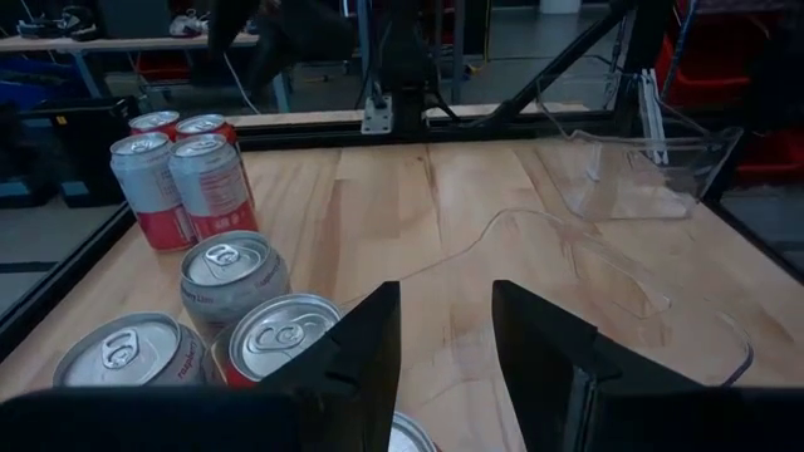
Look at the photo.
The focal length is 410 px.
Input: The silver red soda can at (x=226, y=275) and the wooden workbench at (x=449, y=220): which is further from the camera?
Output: The wooden workbench.
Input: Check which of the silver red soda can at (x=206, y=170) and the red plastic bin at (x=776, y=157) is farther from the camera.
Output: The red plastic bin.
